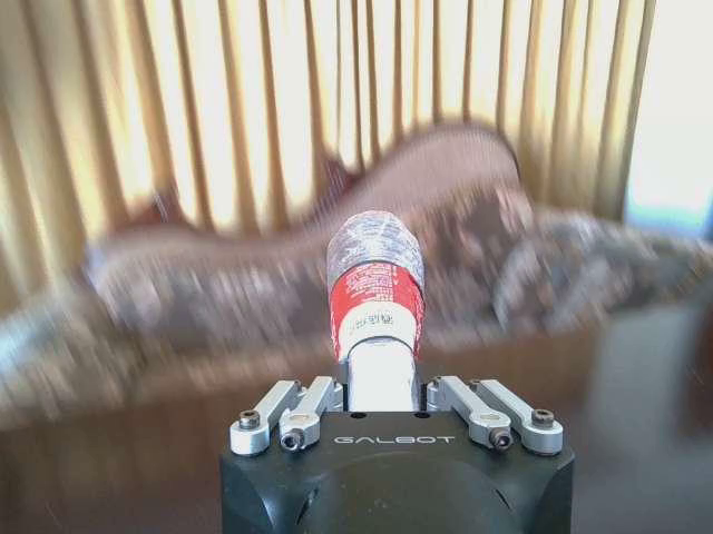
* **distance from camera to the spot at (148, 33) (feet):** 6
* **distance from camera to the spot at (300, 16) (feet):** 6
* **distance from camera to the spot at (523, 49) (feet):** 7
* **distance from camera to the spot at (28, 115) (feet):** 6
* **distance from camera to the spot at (403, 139) (feet):** 5
* **distance from camera to the spot at (475, 45) (feet):** 7
* **camera range to the spot at (644, 122) (feet):** 7
